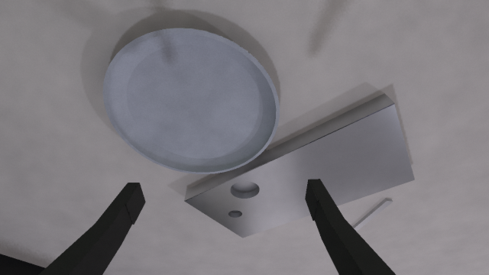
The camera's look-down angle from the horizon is 49 degrees.
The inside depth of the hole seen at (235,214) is 0.6 cm.
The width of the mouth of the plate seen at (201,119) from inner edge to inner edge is 12.6 cm.
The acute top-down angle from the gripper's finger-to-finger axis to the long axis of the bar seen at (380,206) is 75 degrees.
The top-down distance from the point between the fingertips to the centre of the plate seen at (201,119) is 2.6 cm.
